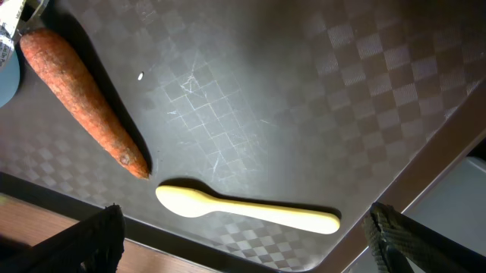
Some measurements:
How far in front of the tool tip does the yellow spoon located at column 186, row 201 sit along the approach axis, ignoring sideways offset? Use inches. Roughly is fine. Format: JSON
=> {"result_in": 4}
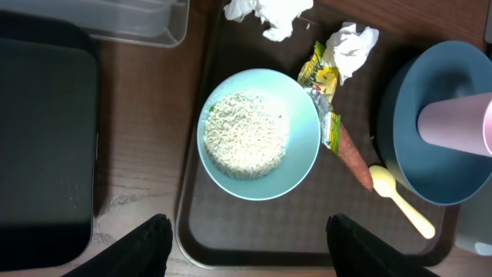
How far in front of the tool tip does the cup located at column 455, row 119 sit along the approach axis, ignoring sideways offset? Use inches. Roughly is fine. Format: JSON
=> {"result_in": 8}
